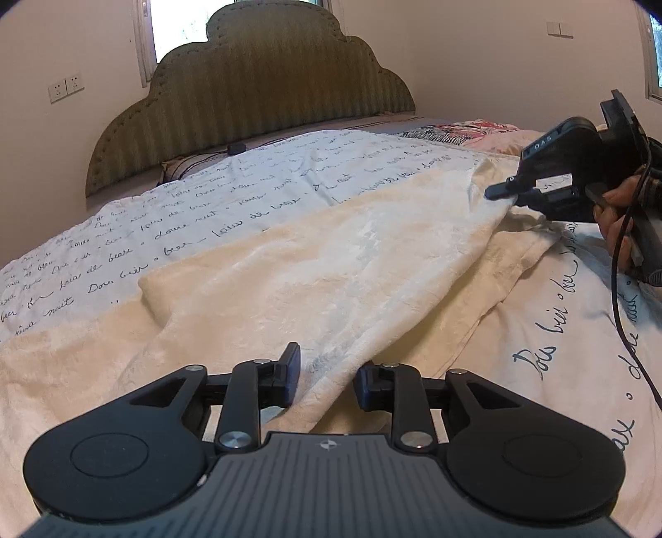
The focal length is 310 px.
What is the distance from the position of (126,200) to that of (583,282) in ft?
2.51

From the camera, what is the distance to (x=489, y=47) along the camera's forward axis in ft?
4.34

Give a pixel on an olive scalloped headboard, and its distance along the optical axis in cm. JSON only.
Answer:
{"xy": [256, 91], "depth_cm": 130.0}

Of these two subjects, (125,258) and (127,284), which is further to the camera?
(125,258)

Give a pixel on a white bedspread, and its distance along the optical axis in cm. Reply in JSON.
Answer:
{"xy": [206, 207], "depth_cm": 40.8}

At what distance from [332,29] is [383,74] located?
0.50 m

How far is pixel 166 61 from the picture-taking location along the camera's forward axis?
99.3 cm

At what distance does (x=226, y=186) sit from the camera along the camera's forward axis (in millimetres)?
483

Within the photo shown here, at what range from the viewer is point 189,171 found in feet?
3.13

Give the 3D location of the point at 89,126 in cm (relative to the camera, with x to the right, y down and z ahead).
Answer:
(-105.9, -67.4, 93.4)

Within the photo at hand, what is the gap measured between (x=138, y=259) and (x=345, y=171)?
323 mm

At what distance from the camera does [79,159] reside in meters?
0.96

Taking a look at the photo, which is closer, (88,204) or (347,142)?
(347,142)

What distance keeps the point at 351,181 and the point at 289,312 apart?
287 millimetres

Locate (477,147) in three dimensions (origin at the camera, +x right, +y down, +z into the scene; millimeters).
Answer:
(410, -355, 716)

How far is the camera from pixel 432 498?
45 mm

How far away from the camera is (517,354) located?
14.4cm

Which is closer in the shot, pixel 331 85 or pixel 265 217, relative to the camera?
pixel 265 217

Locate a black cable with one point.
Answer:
(615,289)

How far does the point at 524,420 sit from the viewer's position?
0.198ft
